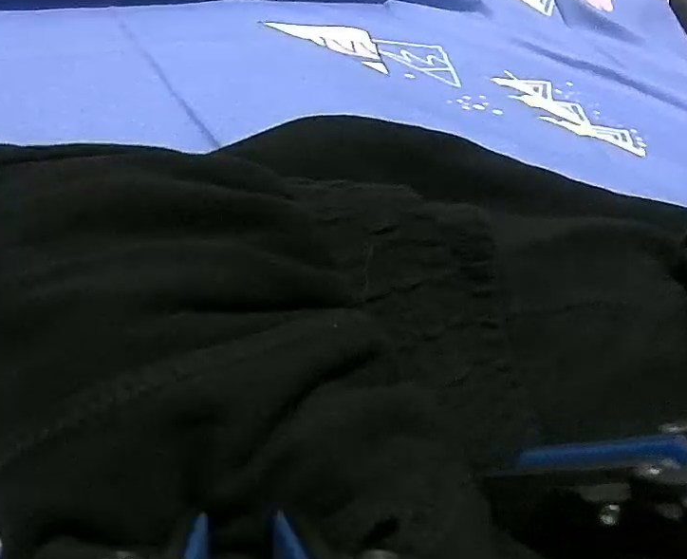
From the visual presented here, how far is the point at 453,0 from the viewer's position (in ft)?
2.20

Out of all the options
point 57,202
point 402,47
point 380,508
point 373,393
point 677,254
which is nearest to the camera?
point 380,508

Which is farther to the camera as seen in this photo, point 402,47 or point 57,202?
point 402,47

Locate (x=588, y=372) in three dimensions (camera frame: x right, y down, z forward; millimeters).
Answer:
(88, 31, 239)

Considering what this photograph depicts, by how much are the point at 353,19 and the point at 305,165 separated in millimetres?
367

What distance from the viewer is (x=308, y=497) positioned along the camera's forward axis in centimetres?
14.5

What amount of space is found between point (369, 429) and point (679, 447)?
0.264ft

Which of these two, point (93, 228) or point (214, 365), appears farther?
point (93, 228)

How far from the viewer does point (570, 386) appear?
232 millimetres

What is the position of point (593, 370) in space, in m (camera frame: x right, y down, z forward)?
(0.090, 0.030, 0.240)

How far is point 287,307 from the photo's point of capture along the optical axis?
186 mm

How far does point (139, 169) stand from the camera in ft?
0.68

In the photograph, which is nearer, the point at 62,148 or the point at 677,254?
the point at 62,148

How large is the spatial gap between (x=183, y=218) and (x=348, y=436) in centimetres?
8.0

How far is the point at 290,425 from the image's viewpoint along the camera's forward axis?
154 millimetres

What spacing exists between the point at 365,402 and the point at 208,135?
0.742 ft

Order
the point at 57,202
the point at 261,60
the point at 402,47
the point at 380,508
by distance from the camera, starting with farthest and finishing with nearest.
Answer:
the point at 402,47
the point at 261,60
the point at 57,202
the point at 380,508

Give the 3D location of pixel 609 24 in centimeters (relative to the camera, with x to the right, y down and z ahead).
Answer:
(31.3, -30.0, 74.4)

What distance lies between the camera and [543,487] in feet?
0.52

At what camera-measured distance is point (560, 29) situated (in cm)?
70.7

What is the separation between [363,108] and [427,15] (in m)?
0.27

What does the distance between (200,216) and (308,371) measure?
0.06 m

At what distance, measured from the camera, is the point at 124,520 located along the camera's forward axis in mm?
133
